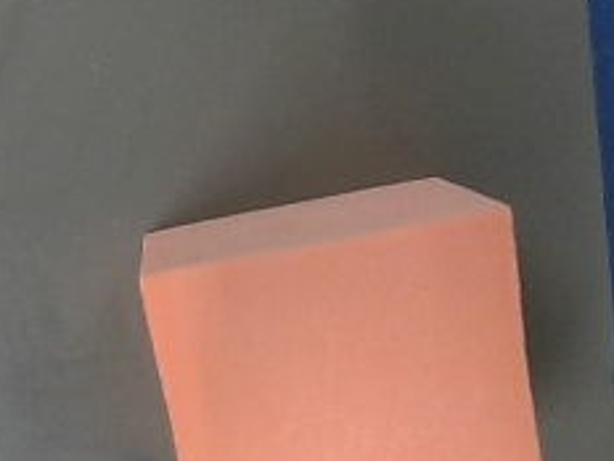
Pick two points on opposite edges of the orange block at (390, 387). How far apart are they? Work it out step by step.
Physical size ≈ 5.9 cm
Edges: (171, 429), (527, 361)
Apparent size = √((527 − 171)² + (429 − 361)²) = 362 px
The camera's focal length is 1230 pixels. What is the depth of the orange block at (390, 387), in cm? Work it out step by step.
Depth = focal length × physical size ÷ apparent size = 1230 × 5.9 ÷ 362 = 20.0 cm
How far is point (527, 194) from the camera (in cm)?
25.4
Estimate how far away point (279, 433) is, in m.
0.204
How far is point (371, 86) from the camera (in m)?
0.250
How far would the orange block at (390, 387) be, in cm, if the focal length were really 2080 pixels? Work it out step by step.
Depth = focal length × physical size ÷ apparent size = 2080 × 5.9 ÷ 362 = 33.9 cm
